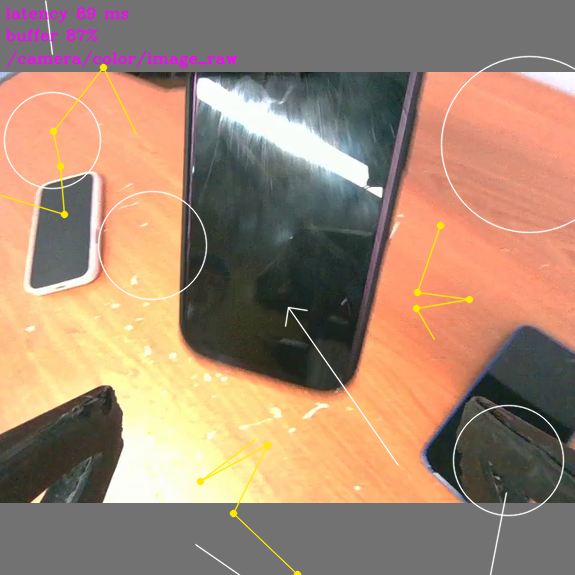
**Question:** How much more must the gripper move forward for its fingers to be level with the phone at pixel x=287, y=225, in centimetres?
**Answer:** The approach depth from the fingertips to the phone at pixel x=287, y=225 is about 4.8 cm.

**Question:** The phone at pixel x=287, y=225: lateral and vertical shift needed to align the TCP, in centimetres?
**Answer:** To point right at the phone at pixel x=287, y=225, I need to shift 0.2 cm left and 3.5 cm up.

